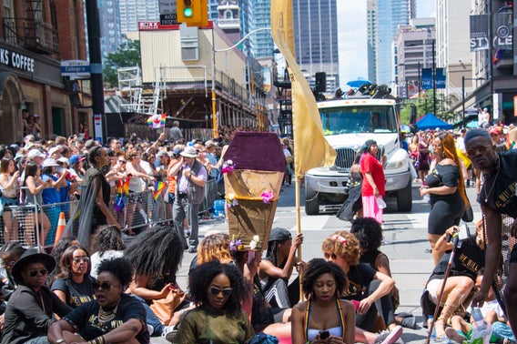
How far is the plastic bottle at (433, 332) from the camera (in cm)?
709.8
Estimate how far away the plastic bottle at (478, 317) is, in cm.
583.0
